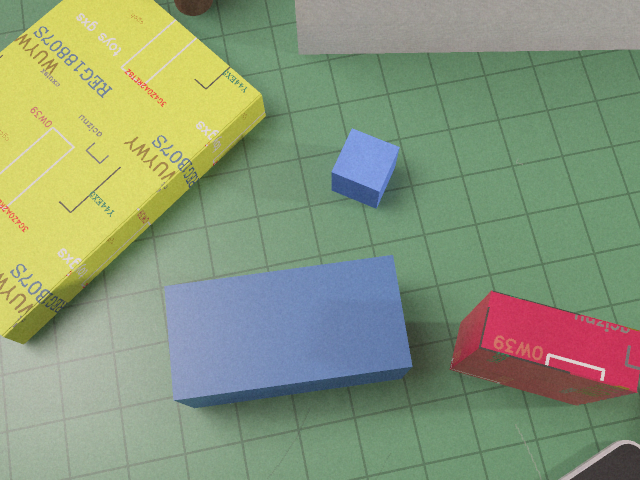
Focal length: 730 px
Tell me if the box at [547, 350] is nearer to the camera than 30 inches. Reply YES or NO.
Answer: YES.
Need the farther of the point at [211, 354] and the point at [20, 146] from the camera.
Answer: The point at [20, 146].
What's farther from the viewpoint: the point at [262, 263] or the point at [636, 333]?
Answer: The point at [262, 263].
